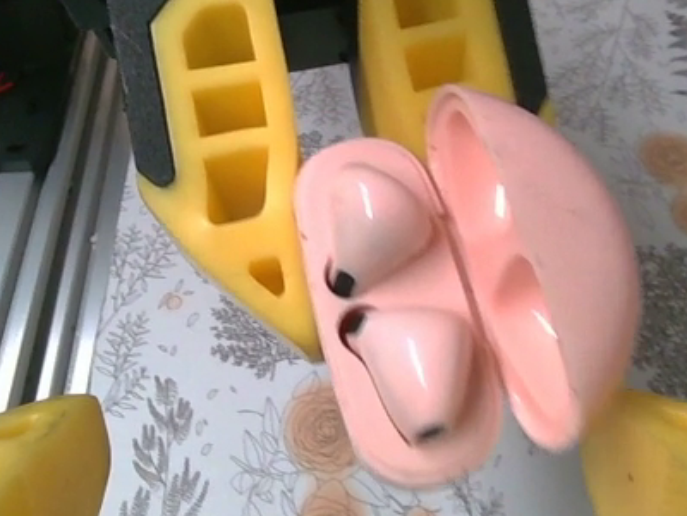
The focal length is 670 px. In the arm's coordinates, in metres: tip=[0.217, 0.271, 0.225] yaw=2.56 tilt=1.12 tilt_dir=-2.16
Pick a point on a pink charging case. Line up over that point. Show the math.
Pink charging case: pixel (528, 255)
Where the gripper would land: (345, 423)
Error right in the picture ≈ 0.021 m
Error up in the picture ≈ 0.009 m
Picture right, in the arm's axes = (cos(yaw), sin(yaw)) = (cos(2.56), sin(2.56)) = (-0.836, 0.549)
Picture up, in the arm's axes = (-sin(yaw), cos(yaw)) = (-0.549, -0.836)
Move = error right · picture right + error up · picture up = 0.021 · (-0.836, 0.549) + 0.009 · (-0.549, -0.836) = (-0.022, 0.004) m
Target = tip + move = (0.217, 0.271) + (-0.022, 0.004) = (0.195, 0.275) m
Length of the move = √((-0.022)² + 0.004²) = 0.022 m
Lined up to begin with (within 0.02 m)? 0.022 ≥ 0.02, so no
